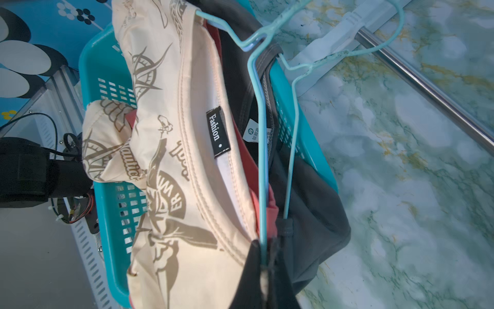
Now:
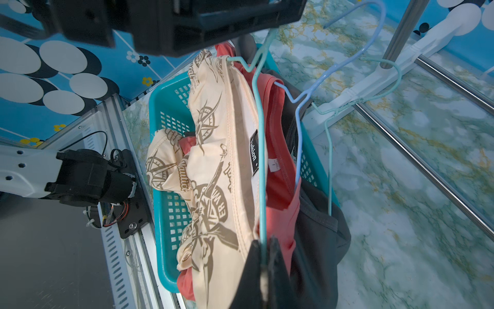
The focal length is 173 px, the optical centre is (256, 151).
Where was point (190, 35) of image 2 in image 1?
moved
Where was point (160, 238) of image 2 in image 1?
[108, 241]
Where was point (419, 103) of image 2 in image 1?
[452, 23]
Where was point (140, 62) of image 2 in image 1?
[81, 18]
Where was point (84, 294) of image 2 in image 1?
[64, 292]
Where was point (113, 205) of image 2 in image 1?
[76, 198]
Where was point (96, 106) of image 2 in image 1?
[45, 84]
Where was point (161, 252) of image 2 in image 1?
[110, 257]
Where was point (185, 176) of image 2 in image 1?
[132, 161]
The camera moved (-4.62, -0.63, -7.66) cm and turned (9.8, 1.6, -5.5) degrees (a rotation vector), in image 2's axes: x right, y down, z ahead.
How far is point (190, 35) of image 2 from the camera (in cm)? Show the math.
Match in image 1: it moved, so can't triangulate
Estimated depth ≈ 7.8 cm
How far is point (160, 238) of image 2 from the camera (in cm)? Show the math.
Match in image 1: (108, 241)
Lens distortion: small, but non-square pixels can throw off triangulation
Estimated depth ≈ 24.9 cm
